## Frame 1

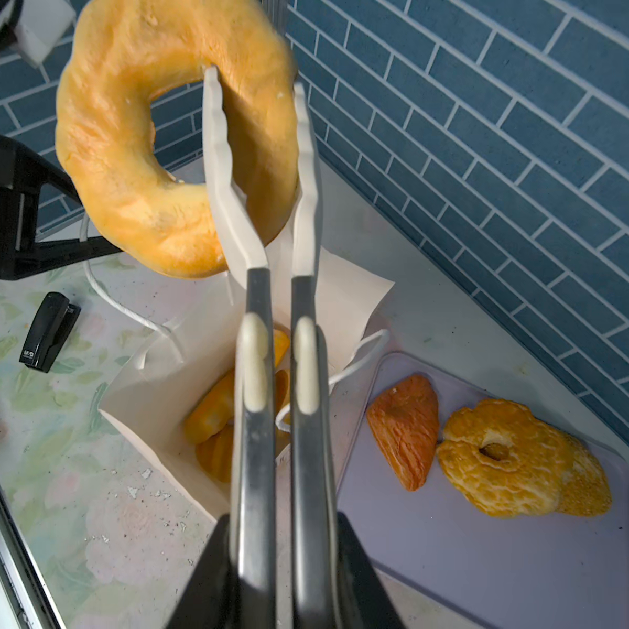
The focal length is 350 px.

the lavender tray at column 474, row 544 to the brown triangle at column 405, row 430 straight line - 158 mm
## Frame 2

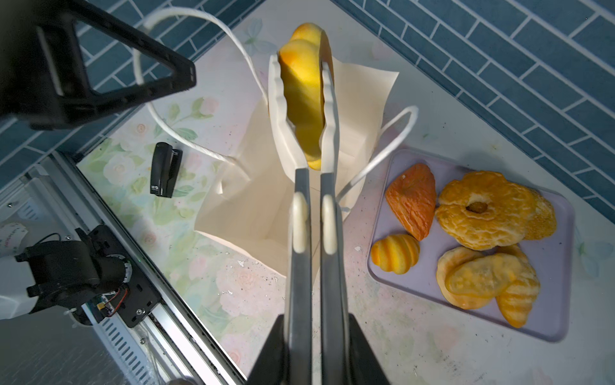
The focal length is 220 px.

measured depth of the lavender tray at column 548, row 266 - 432 mm
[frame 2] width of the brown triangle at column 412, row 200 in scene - 89 mm
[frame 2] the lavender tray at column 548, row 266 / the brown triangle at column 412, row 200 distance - 307 mm
